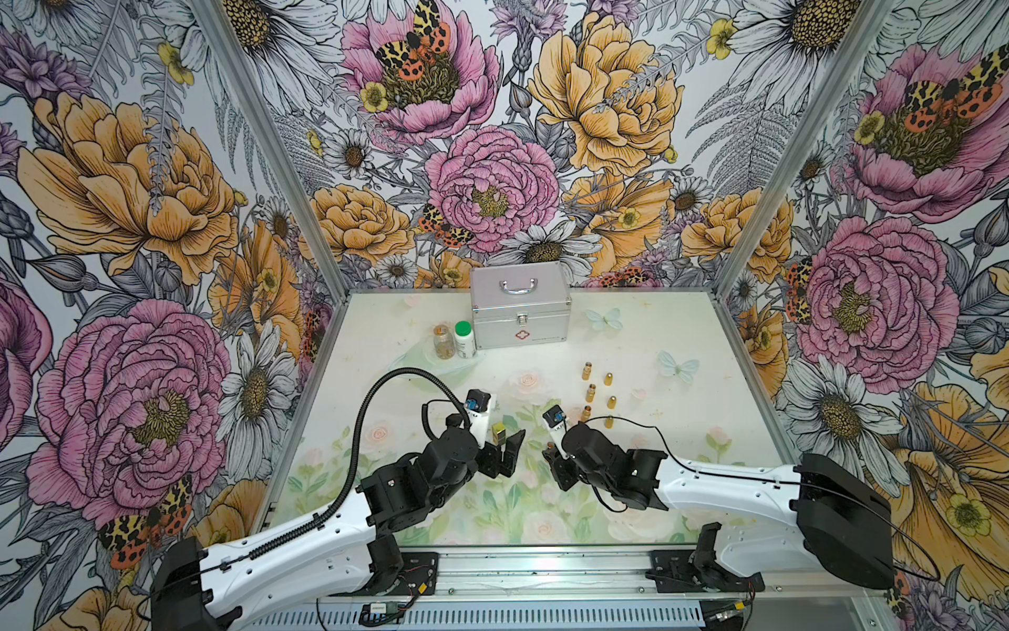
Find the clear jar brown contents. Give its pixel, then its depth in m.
(444, 345), 1.055 m
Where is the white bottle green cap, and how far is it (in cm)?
(464, 330), 101.7 cm
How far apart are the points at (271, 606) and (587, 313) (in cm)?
94.0
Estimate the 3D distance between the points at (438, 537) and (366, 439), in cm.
28.4
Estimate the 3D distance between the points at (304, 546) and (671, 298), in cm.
112.7
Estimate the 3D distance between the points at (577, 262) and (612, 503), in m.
0.67
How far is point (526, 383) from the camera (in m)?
1.04
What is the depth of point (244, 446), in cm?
83.1
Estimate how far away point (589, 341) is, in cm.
112.7
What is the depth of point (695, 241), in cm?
114.4
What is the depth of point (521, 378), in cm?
104.3
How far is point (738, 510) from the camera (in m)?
0.51
